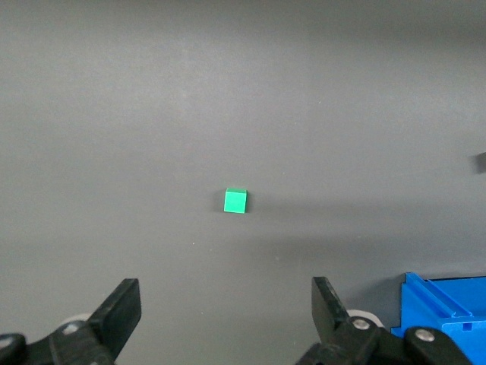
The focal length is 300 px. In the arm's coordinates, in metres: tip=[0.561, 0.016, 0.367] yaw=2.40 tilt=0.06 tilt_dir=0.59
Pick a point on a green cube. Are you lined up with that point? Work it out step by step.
Green cube: at (235, 198)
Spot straight below the gripper: (242, 194)
Gap right in the image ≈ -0.012 m
Gap up in the image ≈ -0.007 m
Image right, in the arm's axes = (cos(yaw), sin(yaw)) = (cos(2.40), sin(2.40)) = (-0.737, 0.675)
Image up, in the arm's axes = (-sin(yaw), cos(yaw)) = (-0.675, -0.737)
Move = gap right × image right + gap up × image up = -0.012 × (-0.737, 0.675) + (-0.007) × (-0.675, -0.737) = (0.014, -0.003) m
New position = tip + move = (0.561, 0.016) + (0.014, -0.003) = (0.575, 0.013) m
Distance to move = √(0.014² + (-0.003)²) = 0.014 m
Lined up (within 0.02 m)? 0.014 < 0.02, so yes
